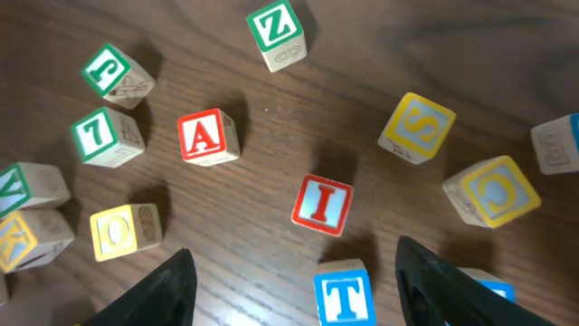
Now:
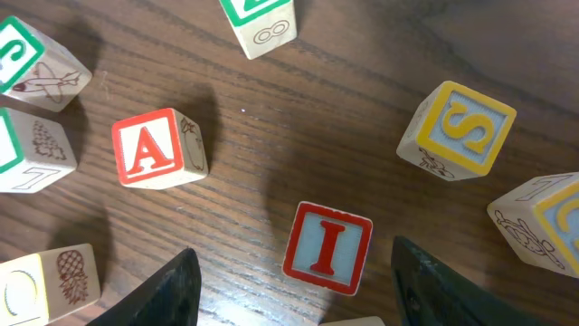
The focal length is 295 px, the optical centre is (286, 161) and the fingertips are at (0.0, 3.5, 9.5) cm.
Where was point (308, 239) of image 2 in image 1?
[309, 198]
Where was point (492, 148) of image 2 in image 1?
[437, 139]
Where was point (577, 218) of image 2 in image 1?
[491, 188]
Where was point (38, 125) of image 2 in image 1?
[122, 119]
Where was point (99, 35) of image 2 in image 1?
[161, 53]
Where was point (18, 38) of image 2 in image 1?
[112, 58]
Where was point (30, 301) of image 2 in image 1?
[124, 235]
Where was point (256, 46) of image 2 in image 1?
[277, 63]
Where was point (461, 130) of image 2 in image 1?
[417, 127]
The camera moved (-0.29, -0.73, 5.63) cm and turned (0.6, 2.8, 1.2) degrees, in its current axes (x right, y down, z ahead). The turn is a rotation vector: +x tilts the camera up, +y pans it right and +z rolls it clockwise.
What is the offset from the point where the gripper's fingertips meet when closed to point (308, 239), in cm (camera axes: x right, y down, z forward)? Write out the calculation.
Same point in image 1: (309, 198)
Lens distortion: small
With the camera's turn undone = (309, 198) rotated by (-0.6, -2.8, -1.2) degrees = (295, 201)
Shift in y = 201 - 239 = -38 px
Pixels from centre = 201 - 161 = 40 px
Depth = (focal length * move down - pixels from centre * move ahead) / shift = (295 * (-0.73) - 40 * 5.63) / (-38) = (-215.35 - 225.2) / (-38) = -440.55 / (-38) = 11.6 cm
Right of the camera = (x - centre x) * depth / focal length = (308 - 286) * 11.6 / 295 = 0.9 cm
Down from the camera = (y - centre y) * depth / focal length = (239 - 161) * 11.6 / 295 = 3.1 cm
From the fingertips = (right, down, depth) - fingertips = (0.9, 3.1, 11.6) - (0.0, 3.5, 9.5) = (0.9, -0.4, 2.1) cm
Between the fingers? no
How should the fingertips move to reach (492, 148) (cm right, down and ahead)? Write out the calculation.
Same point in image 1: (437, 139)
Lens distortion: small
With the camera's turn undone = (437, 139) rotated by (-0.6, -2.8, -1.2) degrees = (419, 140)
Shift in x = 419 - 492 = -73 px
Pixels from centre = 419 - 286 = 133 px
Depth = (focal length * move right - pixels from centre * move ahead) / shift = (295 * (-0.29) - 133 * 5.63) / (-73) = (-85.55 - 748.79) / (-73) = -834.34 / (-73) = 11.4 cm
Right of the camera = (x - centre x) * depth / focal length = (492 - 286) * 11.4 / 295 = 8.0 cm
Down from the camera = (y - centre y) * depth / focal length = (148 - 161) * 11.4 / 295 = -0.5 cm
From the fingertips = (right, down, depth) - fingertips = (8.0, -0.5, 11.4) - (0.0, 3.5, 9.5) = (8.0, -4.0, 1.9) cm
Between the fingers? no
